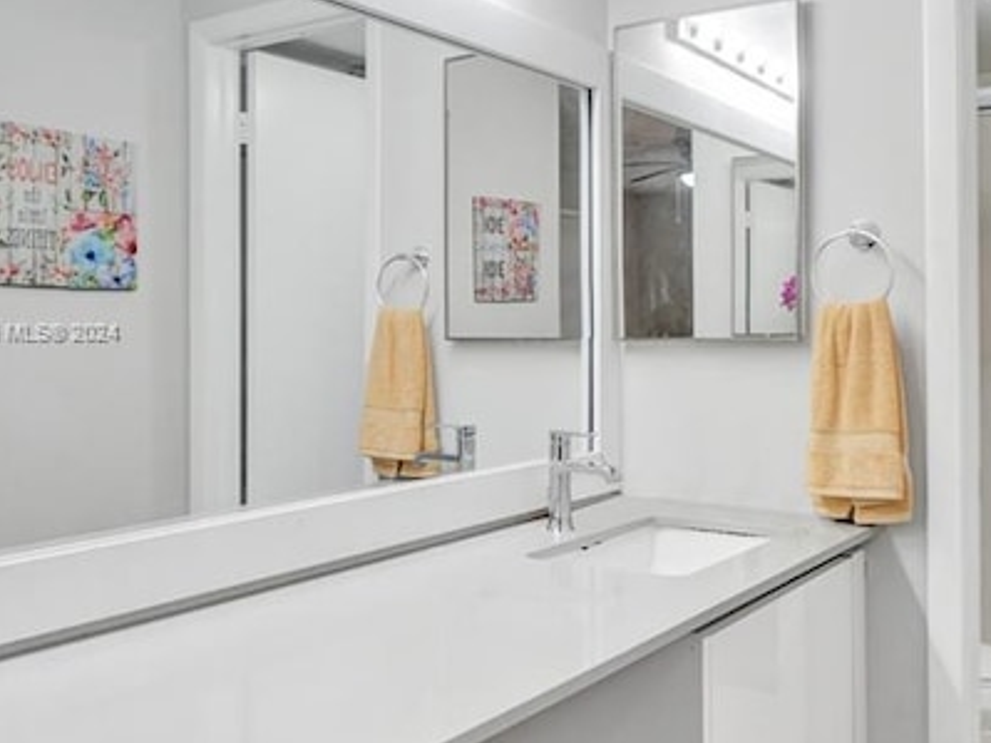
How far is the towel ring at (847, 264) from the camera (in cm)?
210.3
